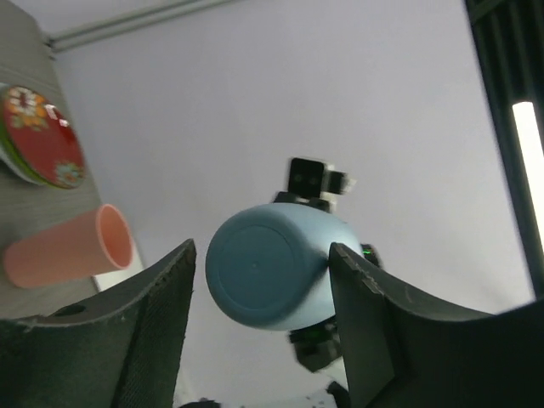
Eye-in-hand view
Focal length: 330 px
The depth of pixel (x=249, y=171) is 80 cm.
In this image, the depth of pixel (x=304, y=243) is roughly 14 cm.
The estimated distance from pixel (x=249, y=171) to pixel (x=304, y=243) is 67 cm.
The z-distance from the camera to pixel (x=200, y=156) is 79 cm.
